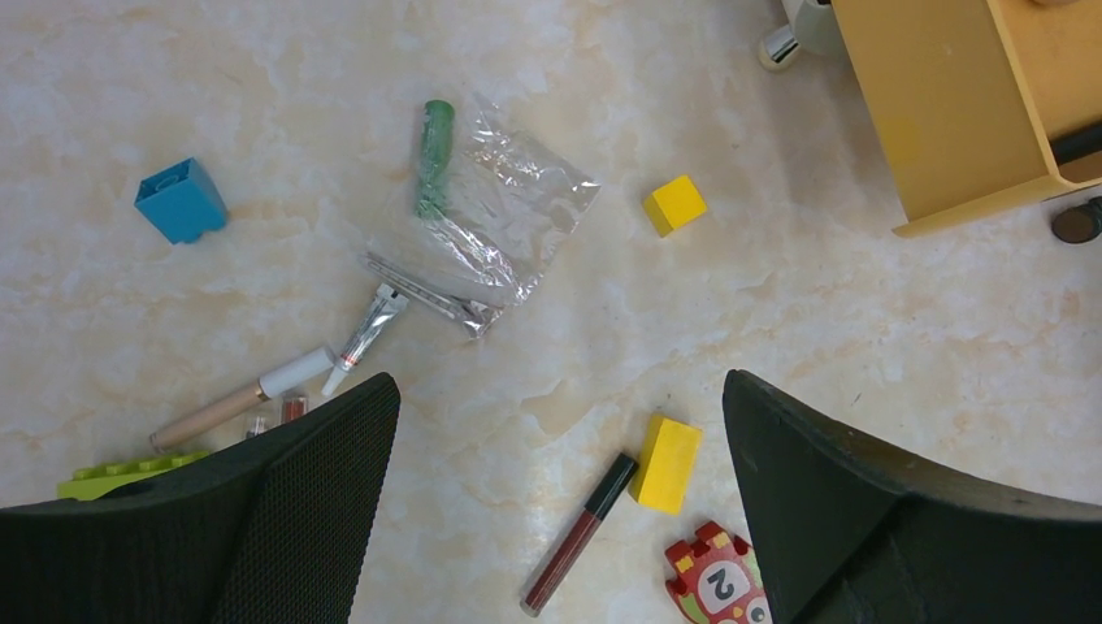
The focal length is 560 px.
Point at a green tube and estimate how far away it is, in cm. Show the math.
Pixel: (438, 109)
Edges: (430, 219), (440, 100)
Size in the image = sqrt((440 - 430)**2 + (219 - 100)**2) = 119 px
Actual size ~ 7.0 cm
Distance from the camera = focal length * actual size / size in the image = 560 * 7.0 / 119 = 32.9 cm
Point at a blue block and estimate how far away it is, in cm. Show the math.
Pixel: (177, 200)
Edges: (162, 170), (197, 239)
Size in the image = sqrt((197 - 162)**2 + (239 - 170)**2) = 77 px
Actual size ~ 4.5 cm
Distance from the camera = focal length * actual size / size in the image = 560 * 4.5 / 77 = 32.7 cm
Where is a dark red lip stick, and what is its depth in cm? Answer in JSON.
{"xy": [617, 475], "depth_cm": 32.3}
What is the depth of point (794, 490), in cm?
10.5
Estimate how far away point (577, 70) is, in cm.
35.3
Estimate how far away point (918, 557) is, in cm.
6.9
